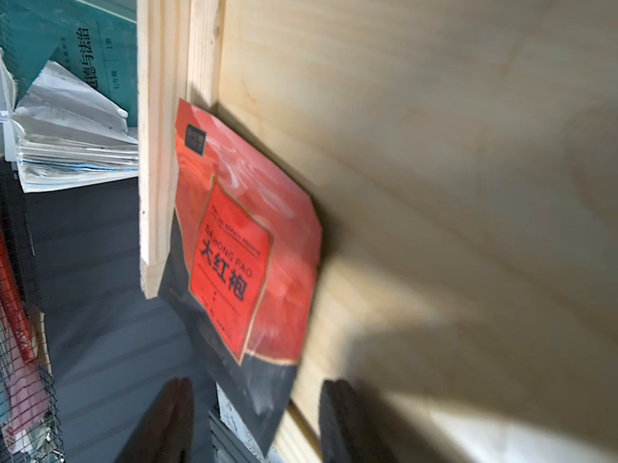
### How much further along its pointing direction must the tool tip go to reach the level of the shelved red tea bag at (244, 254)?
0.034 m

